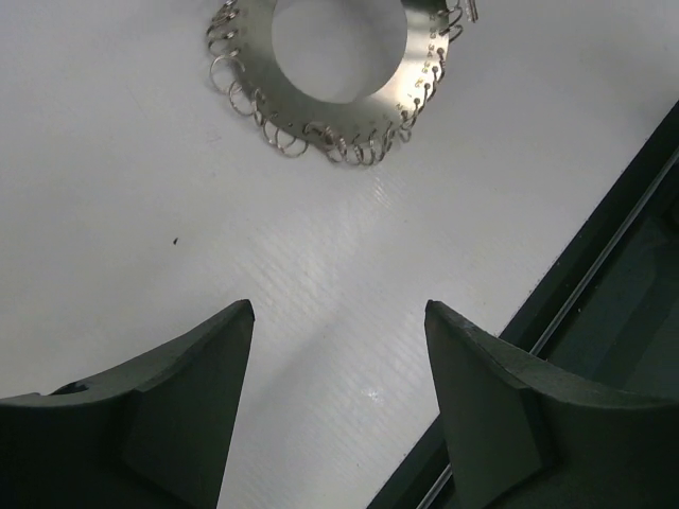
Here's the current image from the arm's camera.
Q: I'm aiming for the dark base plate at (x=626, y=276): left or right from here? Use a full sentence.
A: The dark base plate at (x=626, y=276) lies to the gripper's right.
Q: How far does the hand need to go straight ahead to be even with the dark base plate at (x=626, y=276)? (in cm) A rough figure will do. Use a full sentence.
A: The dark base plate at (x=626, y=276) lies ahead of the gripper tips, along the gripper axis, by 12 cm.
